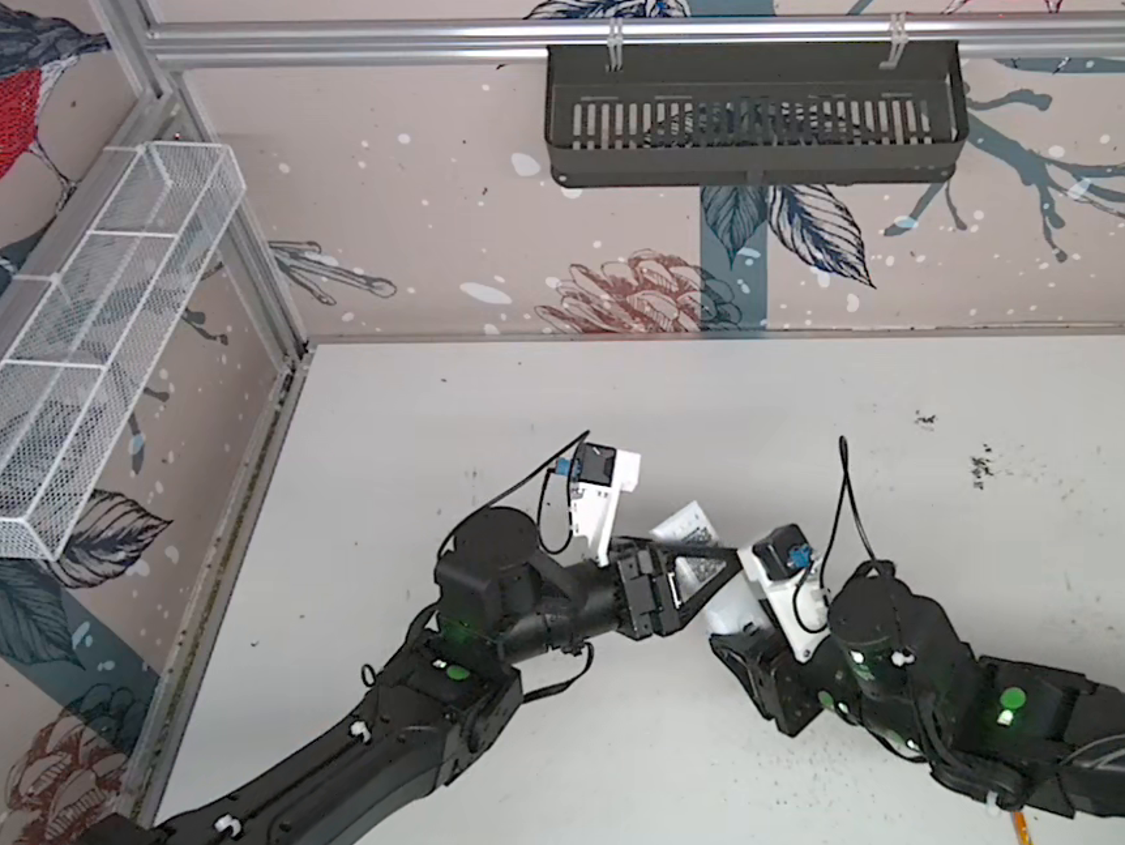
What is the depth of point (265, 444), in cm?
122.2
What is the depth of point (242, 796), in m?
0.491
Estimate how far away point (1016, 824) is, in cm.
84.2
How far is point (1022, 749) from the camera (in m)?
0.557
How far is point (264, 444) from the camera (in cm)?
122.2
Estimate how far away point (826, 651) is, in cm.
67.7
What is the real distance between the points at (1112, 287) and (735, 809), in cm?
81.5
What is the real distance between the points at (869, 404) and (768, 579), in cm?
53.5
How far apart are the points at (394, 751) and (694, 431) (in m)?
0.645
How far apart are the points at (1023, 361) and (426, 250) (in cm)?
78.7
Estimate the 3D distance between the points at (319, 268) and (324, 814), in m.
0.873
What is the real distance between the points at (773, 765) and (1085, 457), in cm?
52.7
